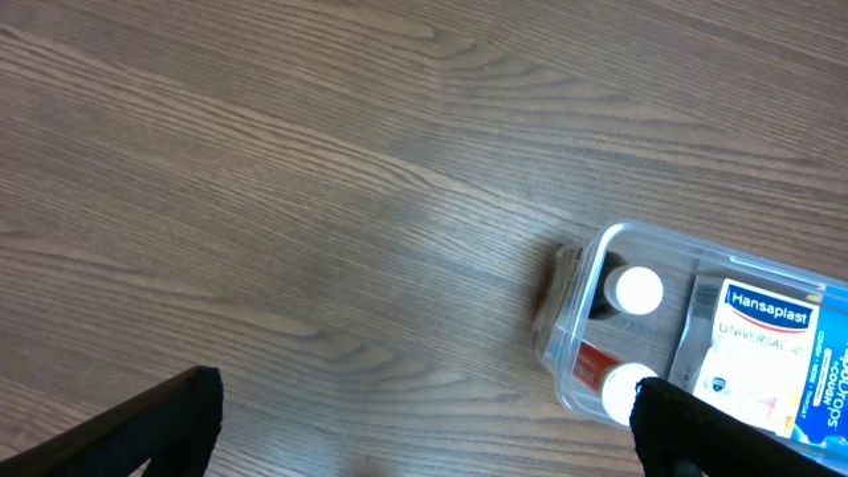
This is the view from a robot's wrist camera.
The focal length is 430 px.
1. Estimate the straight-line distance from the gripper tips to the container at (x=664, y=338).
About 14.1 in.
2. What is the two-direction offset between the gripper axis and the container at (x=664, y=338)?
Right by 8.3 in and down by 6.8 in.
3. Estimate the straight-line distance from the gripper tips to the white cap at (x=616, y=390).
About 7.1 in.
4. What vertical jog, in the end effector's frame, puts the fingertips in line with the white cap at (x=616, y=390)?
Down by 4.1 in.
